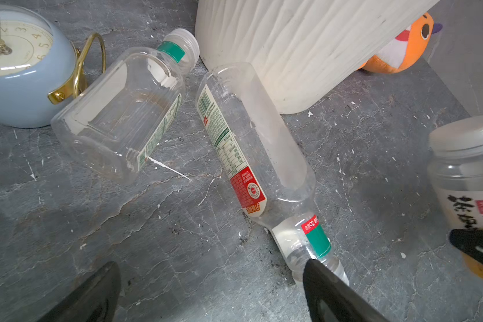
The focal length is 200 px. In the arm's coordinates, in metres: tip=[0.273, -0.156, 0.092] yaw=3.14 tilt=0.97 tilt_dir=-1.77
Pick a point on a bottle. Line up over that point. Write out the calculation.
Bottle: at (270, 173)
Going straight down, the gripper lands at: (185, 274)
Error right in the image: about 0.056 m
Error up in the image: about 0.066 m
Image right, in the arm's axes = (cos(yaw), sin(yaw)) = (cos(3.14), sin(3.14)) = (-1.000, 0.002)
Image up, in the arm's axes = (-sin(yaw), cos(yaw)) = (-0.002, -1.000)
Move = error right * image right + error up * image up = 0.056 * (-1.000, 0.002) + 0.066 * (-0.002, -1.000) = (-0.056, -0.066) m
Target = tip + move = (0.273, -0.156) + (-0.056, -0.066) = (0.217, -0.222) m
Distance to move = sqrt((-0.056)^2 + (-0.066)^2) = 0.087 m
Lined up to begin with (within 0.02 m)? 0.087 >= 0.02, so no
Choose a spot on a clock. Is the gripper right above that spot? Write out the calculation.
Clock: at (8, 63)
Going straight down, the gripper lands at: (185, 274)
Error right in the image: about -0.145 m
Error up in the image: about 0.130 m
Image right, in the arm's axes = (cos(yaw), sin(yaw)) = (cos(3.14), sin(3.14)) = (-1.000, 0.002)
Image up, in the arm's axes = (-sin(yaw), cos(yaw)) = (-0.002, -1.000)
Move = error right * image right + error up * image up = -0.145 * (-1.000, 0.002) + 0.130 * (-0.002, -1.000) = (0.145, -0.130) m
Target = tip + move = (0.273, -0.156) + (0.145, -0.130) = (0.418, -0.286) m
Distance to move = sqrt(0.145^2 + (-0.130)^2) = 0.195 m
Lined up (within 0.02 m)? 0.195 >= 0.02, so no
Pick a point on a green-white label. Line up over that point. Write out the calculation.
Green-white label: at (171, 113)
Going straight down, the gripper lands at: (185, 274)
Error right in the image: about -0.025 m
Error up in the image: about 0.123 m
Image right, in the arm's axes = (cos(yaw), sin(yaw)) = (cos(3.14), sin(3.14)) = (-1.000, 0.002)
Image up, in the arm's axes = (-sin(yaw), cos(yaw)) = (-0.002, -1.000)
Move = error right * image right + error up * image up = -0.025 * (-1.000, 0.002) + 0.123 * (-0.002, -1.000) = (0.025, -0.123) m
Target = tip + move = (0.273, -0.156) + (0.025, -0.123) = (0.298, -0.279) m
Distance to move = sqrt(0.025^2 + (-0.123)^2) = 0.126 m
Lined up to begin with (within 0.02 m)? 0.126 >= 0.02, so no
